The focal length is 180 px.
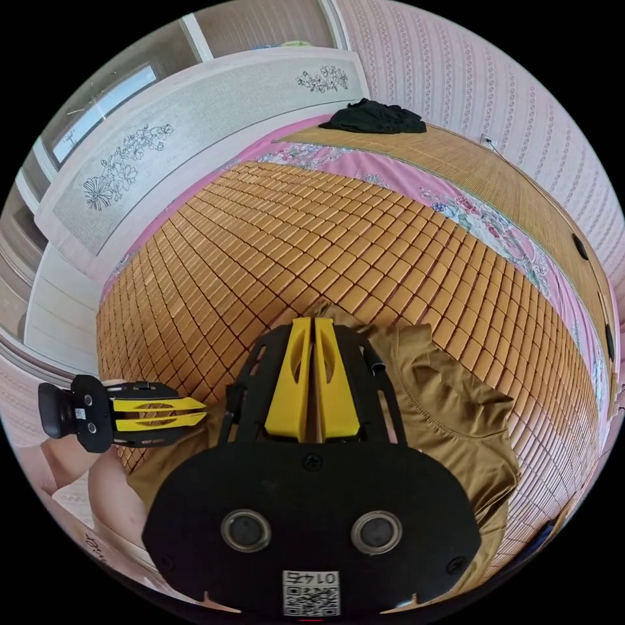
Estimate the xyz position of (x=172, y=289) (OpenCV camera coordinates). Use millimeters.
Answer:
(-308, -64, 327)

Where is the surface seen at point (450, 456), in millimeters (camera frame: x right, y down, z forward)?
(183, 184, 159)

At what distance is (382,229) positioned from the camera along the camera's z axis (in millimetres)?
289

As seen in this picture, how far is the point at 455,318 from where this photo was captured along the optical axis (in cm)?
20.6

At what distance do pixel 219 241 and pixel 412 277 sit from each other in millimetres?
365

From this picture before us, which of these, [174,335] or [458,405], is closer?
[458,405]

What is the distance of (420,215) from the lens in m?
0.300

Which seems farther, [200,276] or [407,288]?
[200,276]

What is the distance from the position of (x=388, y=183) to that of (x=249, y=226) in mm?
356

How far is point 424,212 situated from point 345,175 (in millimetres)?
236

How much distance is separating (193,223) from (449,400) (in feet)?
2.099

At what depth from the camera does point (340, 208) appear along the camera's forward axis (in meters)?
0.328

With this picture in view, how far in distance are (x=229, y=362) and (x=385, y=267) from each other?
27.1cm

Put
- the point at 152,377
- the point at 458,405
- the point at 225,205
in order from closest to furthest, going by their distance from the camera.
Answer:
the point at 458,405
the point at 152,377
the point at 225,205

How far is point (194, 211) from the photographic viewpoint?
16.00 inches

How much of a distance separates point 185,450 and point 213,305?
262mm

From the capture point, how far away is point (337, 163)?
0.430m

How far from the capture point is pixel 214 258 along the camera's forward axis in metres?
0.319

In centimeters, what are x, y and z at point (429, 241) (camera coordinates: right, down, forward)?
(20.4, -13.5, 26.7)

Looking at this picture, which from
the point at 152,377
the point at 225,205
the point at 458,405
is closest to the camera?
the point at 458,405

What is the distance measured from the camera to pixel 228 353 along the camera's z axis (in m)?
0.254

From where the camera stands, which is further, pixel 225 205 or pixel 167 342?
pixel 225 205

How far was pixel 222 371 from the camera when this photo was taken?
0.248 m
